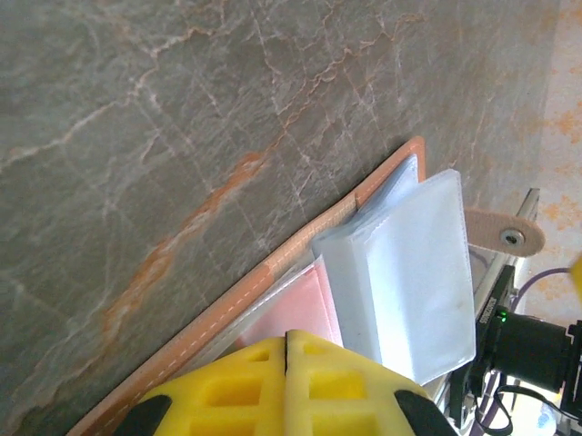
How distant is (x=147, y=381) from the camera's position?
75 millimetres

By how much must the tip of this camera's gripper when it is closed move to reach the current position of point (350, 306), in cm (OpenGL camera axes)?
(2.0, 0.6, -2.4)

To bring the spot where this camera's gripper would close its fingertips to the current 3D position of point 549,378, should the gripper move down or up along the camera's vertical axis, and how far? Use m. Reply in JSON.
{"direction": "down", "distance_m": 0.109}

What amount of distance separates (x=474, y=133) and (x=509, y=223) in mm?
100

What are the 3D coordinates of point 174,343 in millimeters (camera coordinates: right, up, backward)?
(-25, -28, -79)

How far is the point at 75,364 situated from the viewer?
65mm

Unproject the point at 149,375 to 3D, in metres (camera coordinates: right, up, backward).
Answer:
(-0.029, -0.033, -0.075)

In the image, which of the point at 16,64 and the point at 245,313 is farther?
the point at 245,313

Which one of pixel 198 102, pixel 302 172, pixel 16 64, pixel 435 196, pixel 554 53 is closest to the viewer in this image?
pixel 16 64

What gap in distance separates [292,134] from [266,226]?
0.087 feet

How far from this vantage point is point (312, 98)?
0.342 feet

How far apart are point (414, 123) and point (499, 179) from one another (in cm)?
21.0

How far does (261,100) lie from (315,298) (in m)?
0.06

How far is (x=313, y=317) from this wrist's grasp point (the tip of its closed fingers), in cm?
2.3

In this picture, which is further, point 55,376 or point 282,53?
point 282,53

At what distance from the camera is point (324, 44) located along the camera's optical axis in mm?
104

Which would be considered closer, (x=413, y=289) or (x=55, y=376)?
(x=55, y=376)

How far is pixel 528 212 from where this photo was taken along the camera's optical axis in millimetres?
516

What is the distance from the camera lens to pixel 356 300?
116mm

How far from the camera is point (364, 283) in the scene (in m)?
0.12

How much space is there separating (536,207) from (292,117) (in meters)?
0.61

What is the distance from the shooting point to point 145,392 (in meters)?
0.07

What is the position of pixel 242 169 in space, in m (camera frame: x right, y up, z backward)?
(-0.011, 0.012, -0.088)

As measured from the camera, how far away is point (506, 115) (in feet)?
0.99

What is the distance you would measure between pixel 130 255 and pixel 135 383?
2.7 centimetres

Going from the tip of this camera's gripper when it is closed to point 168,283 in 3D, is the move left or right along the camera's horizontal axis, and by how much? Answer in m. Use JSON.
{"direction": "left", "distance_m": 0.027}

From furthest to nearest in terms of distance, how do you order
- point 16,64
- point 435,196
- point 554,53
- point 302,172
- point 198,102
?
1. point 554,53
2. point 435,196
3. point 302,172
4. point 198,102
5. point 16,64
